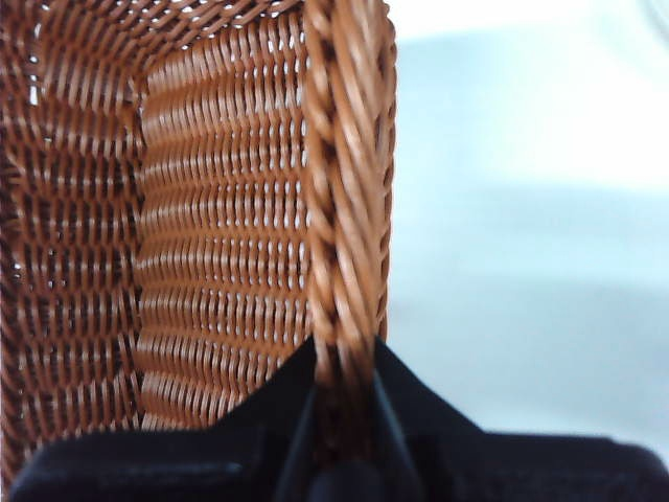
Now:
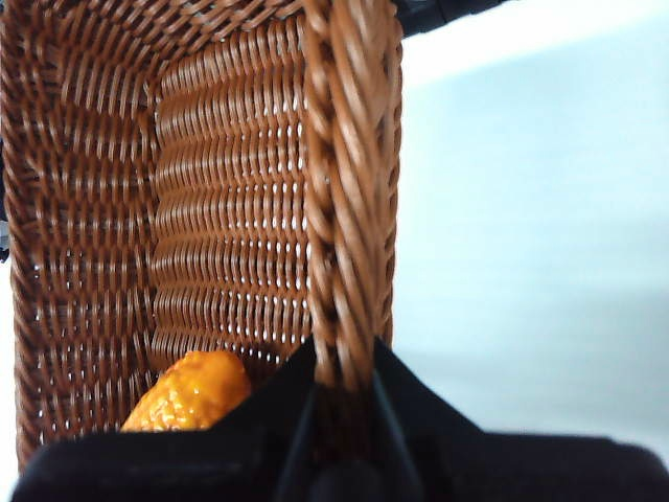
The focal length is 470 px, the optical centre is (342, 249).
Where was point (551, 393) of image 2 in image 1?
[426, 229]
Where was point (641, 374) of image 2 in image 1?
[504, 214]
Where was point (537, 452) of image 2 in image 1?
on the gripper
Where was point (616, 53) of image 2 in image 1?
out of view
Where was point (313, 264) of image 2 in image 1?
moved
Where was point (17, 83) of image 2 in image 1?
out of view
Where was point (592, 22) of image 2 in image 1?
out of view
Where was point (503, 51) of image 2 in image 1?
out of view
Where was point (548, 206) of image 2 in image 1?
[450, 62]
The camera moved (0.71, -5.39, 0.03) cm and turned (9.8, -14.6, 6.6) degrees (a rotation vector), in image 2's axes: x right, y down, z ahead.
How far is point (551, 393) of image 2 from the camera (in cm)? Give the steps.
In image 1: (426, 229)
Lens distortion: small
Corrected for the turn = (426, 229) rotated by (-9.8, 14.6, -6.6) degrees = (561, 294)
Disparity in y = 294 - 393 = -99 px
Pixels from centre = 294 - 249 = 45 px
Depth = (focal length * move down - pixels from centre * move ahead) / disparity = (470 * (-5.39) - 45 * 0.03) / (-99) = (-2533.3 - 1.35) / (-99) = -2534.65 / (-99) = 25.6 cm
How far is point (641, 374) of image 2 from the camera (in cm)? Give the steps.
In image 1: (504, 214)
Lens distortion: small
Corrected for the turn = (504, 214) rotated by (-9.8, 14.6, -6.6) degrees = (653, 267)
Disparity in y = 267 - 374 = -107 px
Pixels from centre = 267 - 249 = 18 px
Depth = (focal length * move down - pixels from centre * move ahead) / disparity = (470 * (-5.39) - 18 * 0.03) / (-107) = (-2533.3 - 0.54) / (-107) = -2533.84 / (-107) = 23.7 cm
